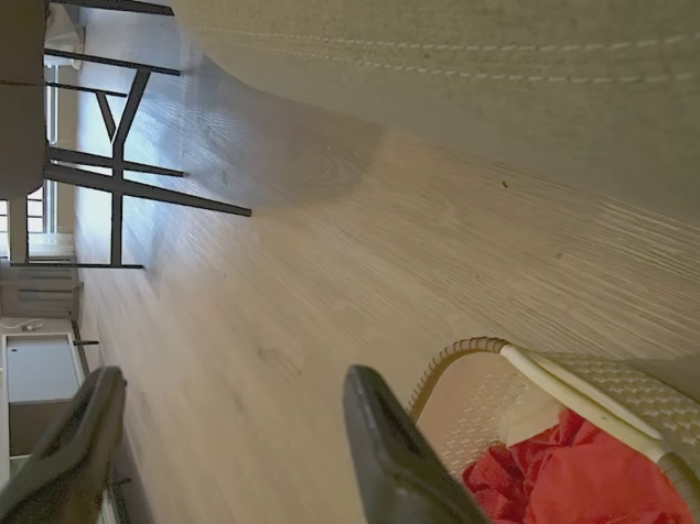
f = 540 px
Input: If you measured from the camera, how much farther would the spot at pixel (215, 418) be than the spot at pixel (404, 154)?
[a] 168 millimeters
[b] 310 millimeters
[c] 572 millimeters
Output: c
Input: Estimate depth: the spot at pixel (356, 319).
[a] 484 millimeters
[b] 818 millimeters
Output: b
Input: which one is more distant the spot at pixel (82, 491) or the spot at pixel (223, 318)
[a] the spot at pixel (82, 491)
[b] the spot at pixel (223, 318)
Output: b
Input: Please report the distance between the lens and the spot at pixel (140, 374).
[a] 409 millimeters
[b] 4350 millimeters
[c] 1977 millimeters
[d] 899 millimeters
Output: c
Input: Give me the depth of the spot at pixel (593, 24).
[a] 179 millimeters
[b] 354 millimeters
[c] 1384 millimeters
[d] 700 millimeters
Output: a
